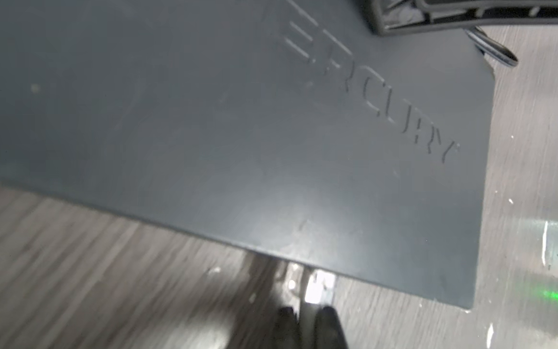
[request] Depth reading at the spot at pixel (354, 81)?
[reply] Roughly 94 mm from the viewpoint.
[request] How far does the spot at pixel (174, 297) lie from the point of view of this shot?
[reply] 87 mm from the camera.
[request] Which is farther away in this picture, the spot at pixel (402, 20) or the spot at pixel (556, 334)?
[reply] The spot at pixel (556, 334) sits farther back.
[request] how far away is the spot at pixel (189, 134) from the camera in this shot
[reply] Roughly 67 mm.
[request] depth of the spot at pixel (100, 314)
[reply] About 78 mm.
